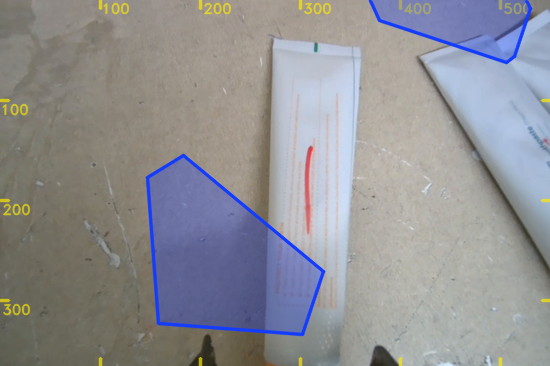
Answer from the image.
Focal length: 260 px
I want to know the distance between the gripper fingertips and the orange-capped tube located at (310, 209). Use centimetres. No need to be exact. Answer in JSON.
{"value_cm": 5}
